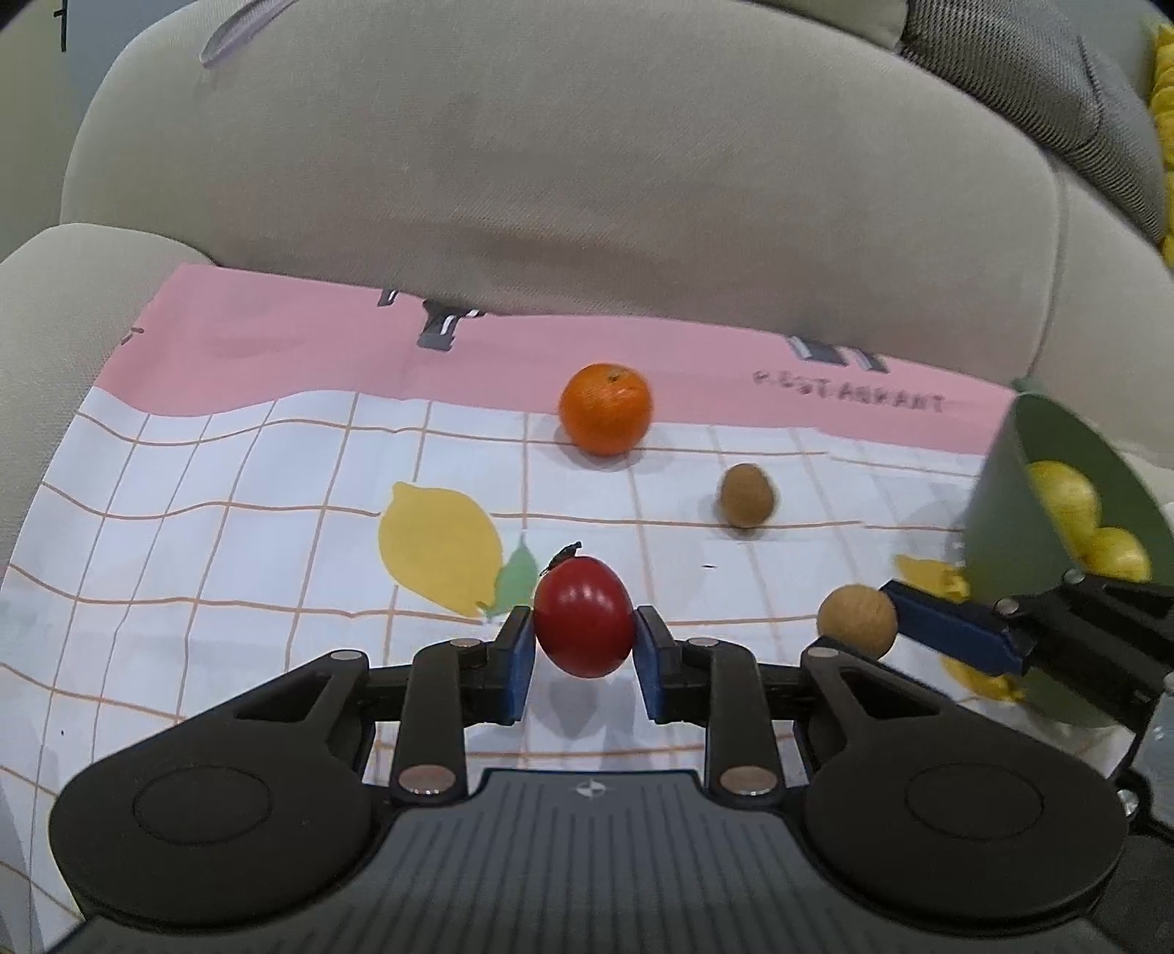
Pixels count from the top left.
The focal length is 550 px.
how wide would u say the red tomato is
approx. 1.2 inches

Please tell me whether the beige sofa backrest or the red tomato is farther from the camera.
the beige sofa backrest

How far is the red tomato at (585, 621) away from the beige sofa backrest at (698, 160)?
approx. 12.9 inches

